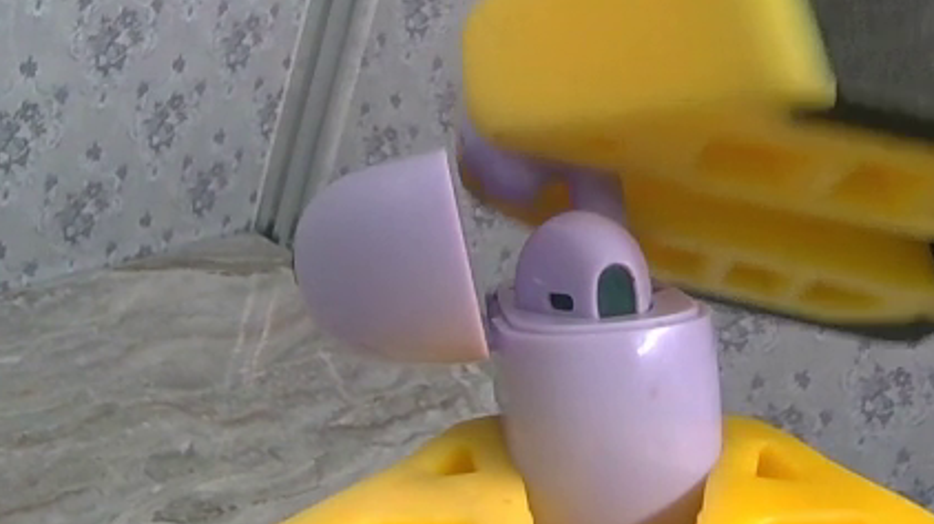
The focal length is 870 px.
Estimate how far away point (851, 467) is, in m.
0.645
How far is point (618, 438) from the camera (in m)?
0.073
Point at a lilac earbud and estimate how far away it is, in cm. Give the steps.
Pixel: (583, 266)
Edge pixels: (517, 257), (647, 273)
Span in the image = √((647 − 517)² + (273 − 257)²) = 131 px
Physical span ≈ 1.2 cm
Distance from the camera = focal length × physical span / span in the image = 870 × 1.2 / 131 = 8.0 cm
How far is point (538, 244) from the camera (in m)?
0.080
